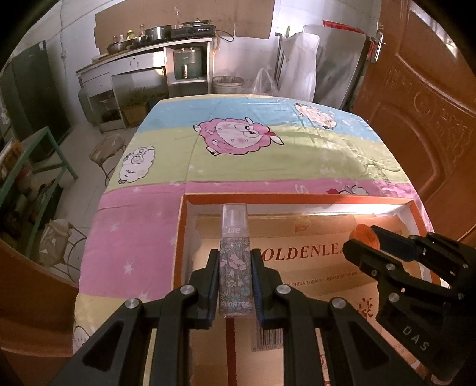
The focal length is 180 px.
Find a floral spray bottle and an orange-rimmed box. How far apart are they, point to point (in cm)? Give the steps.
Floral spray bottle: at (235, 267), depth ~ 10.3 cm
Orange-rimmed box: at (178, 237), depth ~ 13.1 cm
Offset across the image ~ 4.4 cm
Depth offset = 13.1 - 10.3 = 2.8 cm
Total distance = sqrt(offset across the image**2 + depth offset**2) = sqrt(4.4**2 + 2.8**2) = 5.2 cm
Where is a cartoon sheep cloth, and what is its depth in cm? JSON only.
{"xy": [238, 139], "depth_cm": 25.2}
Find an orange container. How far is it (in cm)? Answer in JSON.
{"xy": [364, 236], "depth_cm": 12.4}
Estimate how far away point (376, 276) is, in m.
0.087
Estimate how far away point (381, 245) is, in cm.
12.0
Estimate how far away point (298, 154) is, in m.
0.240
